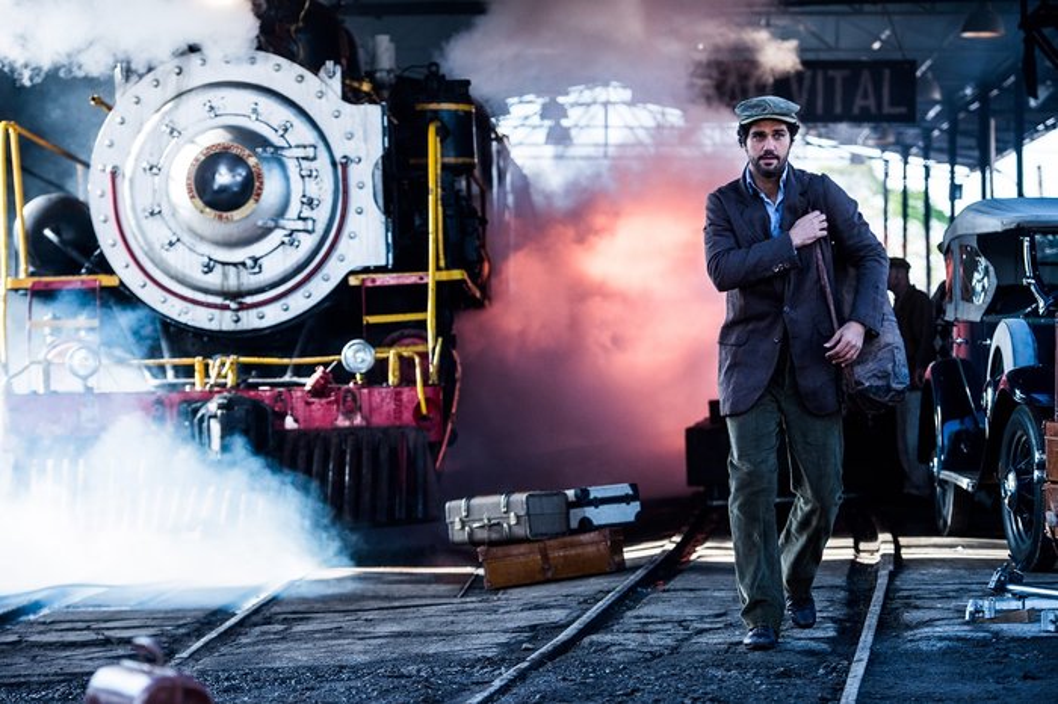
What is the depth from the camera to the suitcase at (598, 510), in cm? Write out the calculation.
Edges: (567, 510), (640, 501)
Actual size parallel to the image plane ≈ 36.8 cm
Size in the image = √((640 - 567)² + (510 - 501)²) = 74 px
Focal length ≈ 2760 px
Depth = focal length · actual size / size in the image = 2760 · 36.8 / 74 = 1372.5 cm
